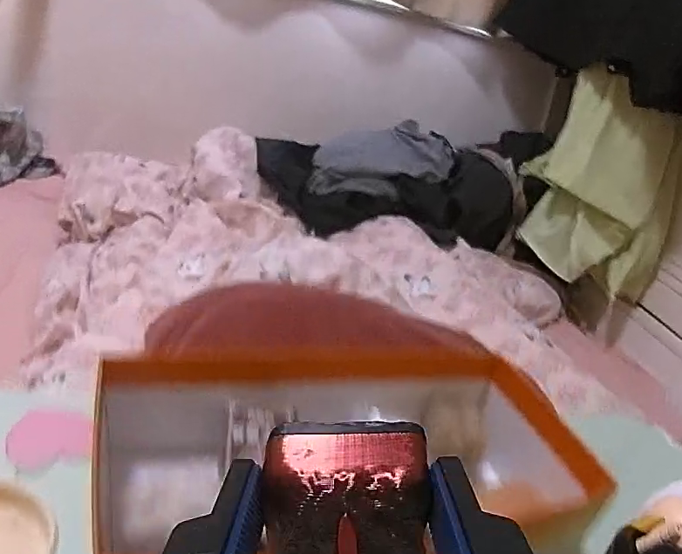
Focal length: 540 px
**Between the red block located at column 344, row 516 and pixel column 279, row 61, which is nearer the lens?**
The red block located at column 344, row 516

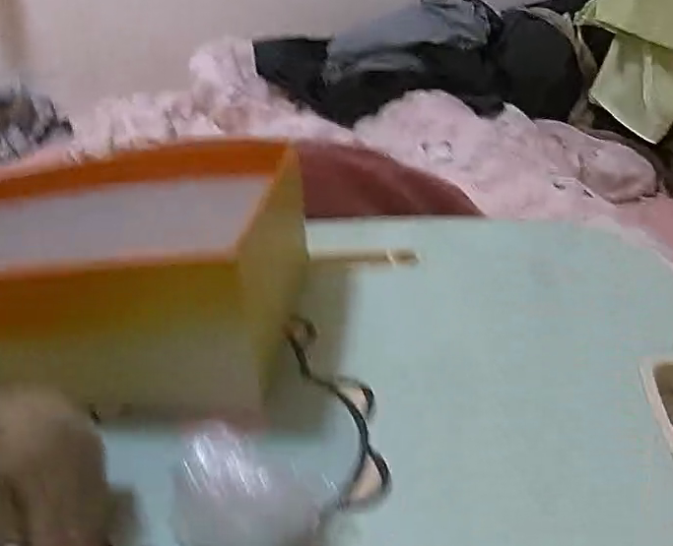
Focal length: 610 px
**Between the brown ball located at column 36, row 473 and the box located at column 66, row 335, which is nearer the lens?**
The brown ball

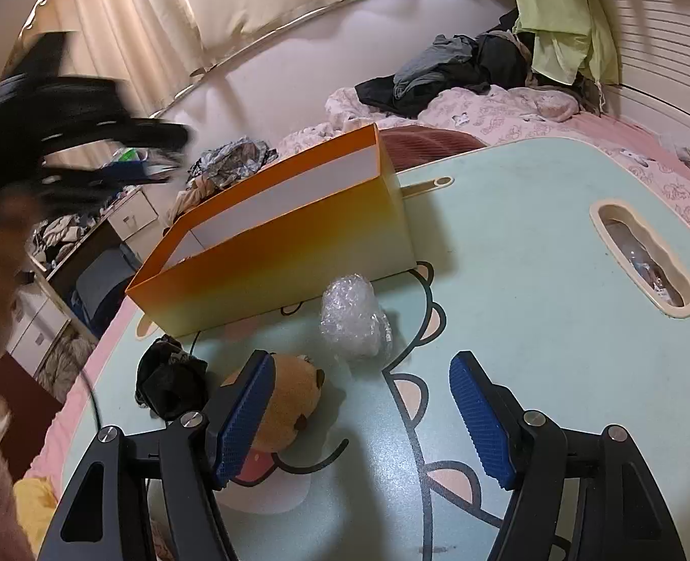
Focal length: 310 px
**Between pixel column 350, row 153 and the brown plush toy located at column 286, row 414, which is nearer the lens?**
The brown plush toy located at column 286, row 414

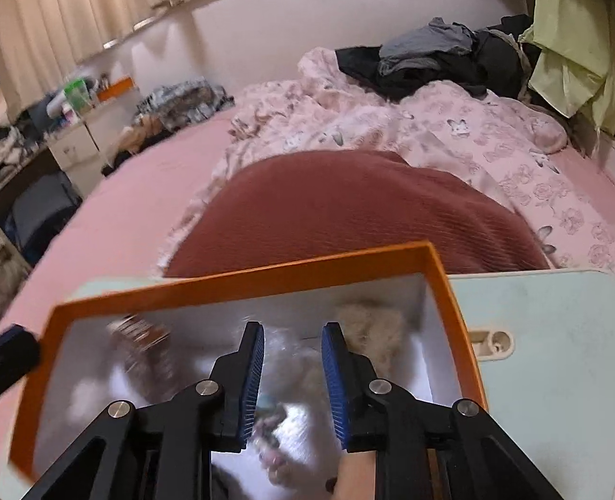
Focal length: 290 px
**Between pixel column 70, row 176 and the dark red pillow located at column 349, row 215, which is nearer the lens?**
The dark red pillow located at column 349, row 215

